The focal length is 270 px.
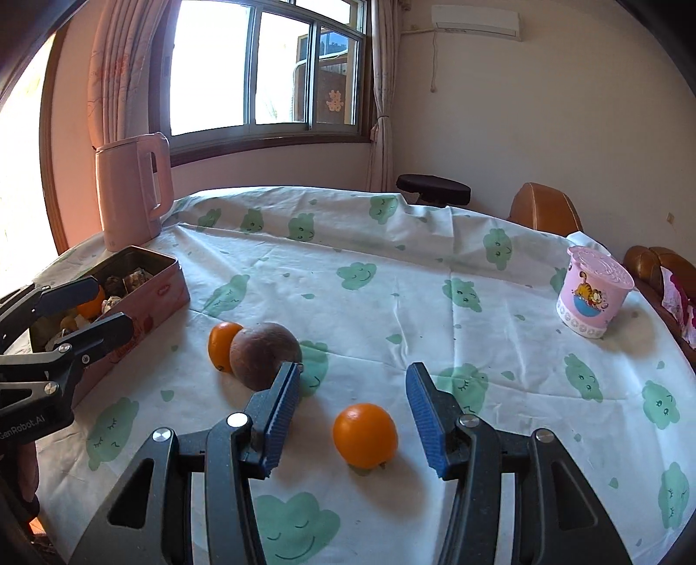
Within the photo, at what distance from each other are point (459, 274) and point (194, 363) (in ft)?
1.012

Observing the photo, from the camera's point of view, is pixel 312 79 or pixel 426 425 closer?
pixel 426 425

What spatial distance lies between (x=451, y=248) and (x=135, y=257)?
44.3cm

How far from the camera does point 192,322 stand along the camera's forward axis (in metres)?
0.227

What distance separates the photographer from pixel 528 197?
3.555 feet

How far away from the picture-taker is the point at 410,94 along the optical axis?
187.3 cm

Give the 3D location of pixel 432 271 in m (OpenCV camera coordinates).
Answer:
(0.102, -0.035, 0.326)

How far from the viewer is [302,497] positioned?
11.6 cm

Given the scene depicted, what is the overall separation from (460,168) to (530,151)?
0.678 metres

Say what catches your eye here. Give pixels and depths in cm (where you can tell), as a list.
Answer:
- orange [364,435]: 12.6 cm
- brownish-purple round fruit [264,361]: 15.3 cm
- tin [161,278]: 21.4 cm
- tablecloth [392,283]: 29.9 cm
- pink kettle [131,191]
- pink cartoon-cat cup [594,296]

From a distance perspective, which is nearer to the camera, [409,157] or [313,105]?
[313,105]

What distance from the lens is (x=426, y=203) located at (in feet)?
6.221

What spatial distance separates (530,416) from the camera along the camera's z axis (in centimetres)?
15.5

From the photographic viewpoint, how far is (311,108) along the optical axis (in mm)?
1482

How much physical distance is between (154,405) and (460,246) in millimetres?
377

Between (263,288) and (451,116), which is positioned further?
(451,116)

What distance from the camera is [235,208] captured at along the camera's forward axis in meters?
0.413

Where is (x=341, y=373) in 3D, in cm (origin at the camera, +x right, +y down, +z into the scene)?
(-0.7, 5.5, 19.3)
